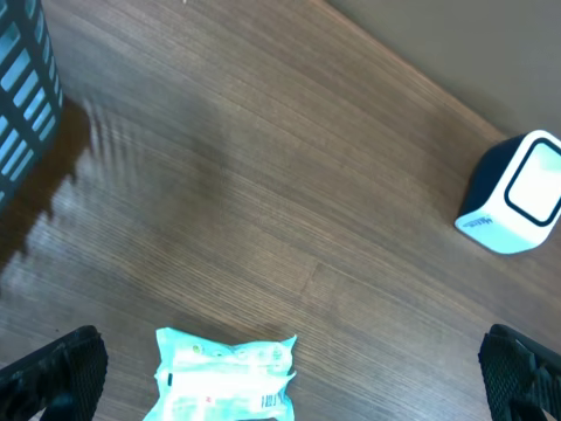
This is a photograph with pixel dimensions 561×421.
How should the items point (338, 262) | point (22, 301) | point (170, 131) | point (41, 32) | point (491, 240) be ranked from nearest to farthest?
point (41, 32), point (22, 301), point (170, 131), point (338, 262), point (491, 240)

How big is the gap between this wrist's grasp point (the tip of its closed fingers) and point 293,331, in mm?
290

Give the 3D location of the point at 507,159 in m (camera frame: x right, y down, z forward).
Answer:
(0.248, -0.055, 0.401)

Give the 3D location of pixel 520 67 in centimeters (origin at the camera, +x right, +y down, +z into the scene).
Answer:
(27.0, -16.1, 41.1)

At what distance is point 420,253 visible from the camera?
42.8cm

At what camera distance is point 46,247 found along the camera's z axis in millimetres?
326

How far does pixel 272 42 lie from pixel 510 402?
1.361 ft

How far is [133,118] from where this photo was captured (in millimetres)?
365

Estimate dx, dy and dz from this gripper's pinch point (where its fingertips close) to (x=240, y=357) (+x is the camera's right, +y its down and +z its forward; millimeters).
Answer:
(-37, 89, 225)

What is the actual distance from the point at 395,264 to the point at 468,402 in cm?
17.5

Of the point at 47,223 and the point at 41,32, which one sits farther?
the point at 47,223

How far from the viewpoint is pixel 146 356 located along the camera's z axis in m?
0.333

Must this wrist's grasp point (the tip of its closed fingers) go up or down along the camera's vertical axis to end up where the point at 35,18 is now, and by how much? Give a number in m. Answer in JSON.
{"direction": "up", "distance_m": 0.148}

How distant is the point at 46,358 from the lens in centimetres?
7.6

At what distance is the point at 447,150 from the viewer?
465mm

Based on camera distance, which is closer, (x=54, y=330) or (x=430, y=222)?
(x=54, y=330)

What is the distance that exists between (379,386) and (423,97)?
13.50 inches

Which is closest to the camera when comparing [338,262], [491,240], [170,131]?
[170,131]

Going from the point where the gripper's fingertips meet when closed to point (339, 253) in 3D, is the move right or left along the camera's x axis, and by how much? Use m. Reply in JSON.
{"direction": "right", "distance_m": 0.060}

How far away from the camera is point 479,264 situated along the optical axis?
1.472 ft

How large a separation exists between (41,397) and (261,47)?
40.6 centimetres

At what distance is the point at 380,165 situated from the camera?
43.4 centimetres

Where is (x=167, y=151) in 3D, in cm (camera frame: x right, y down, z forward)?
(-10.8, -5.7, 36.9)

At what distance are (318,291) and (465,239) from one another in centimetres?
20.2

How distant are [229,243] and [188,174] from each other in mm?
77

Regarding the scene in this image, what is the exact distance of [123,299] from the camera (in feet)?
1.100

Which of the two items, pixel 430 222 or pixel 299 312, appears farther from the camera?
pixel 430 222
